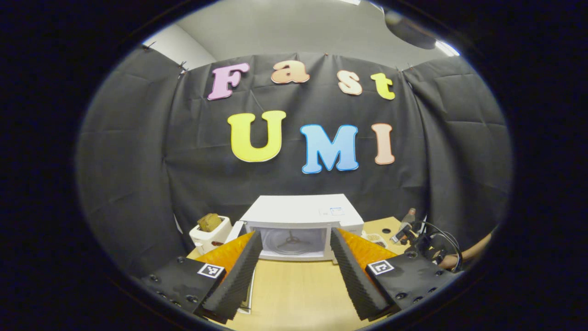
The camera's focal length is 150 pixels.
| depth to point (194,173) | 29.9 inches |
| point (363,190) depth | 34.1 inches |
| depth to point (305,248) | 22.8 inches |
